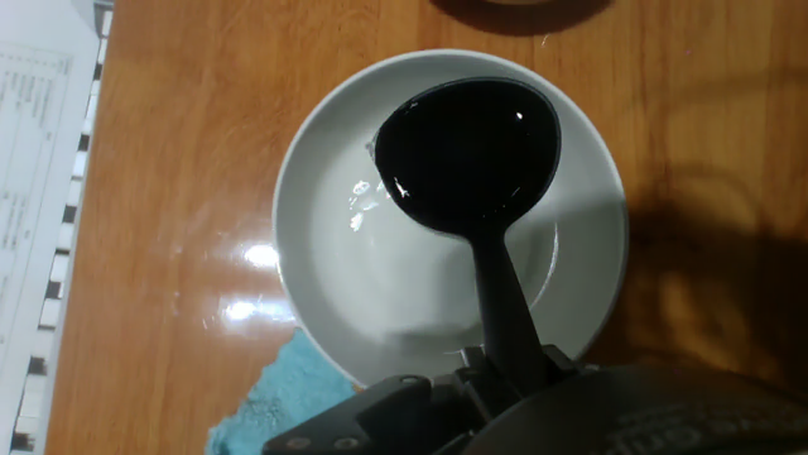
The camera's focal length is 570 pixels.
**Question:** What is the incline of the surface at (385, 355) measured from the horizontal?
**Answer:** 71°

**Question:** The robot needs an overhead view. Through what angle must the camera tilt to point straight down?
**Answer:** 6°

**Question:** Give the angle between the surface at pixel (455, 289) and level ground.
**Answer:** 4°

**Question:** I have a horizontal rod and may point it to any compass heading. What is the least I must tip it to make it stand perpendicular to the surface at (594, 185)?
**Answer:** 15°

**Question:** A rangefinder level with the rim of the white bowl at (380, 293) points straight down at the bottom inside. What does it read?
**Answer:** 7.4 cm

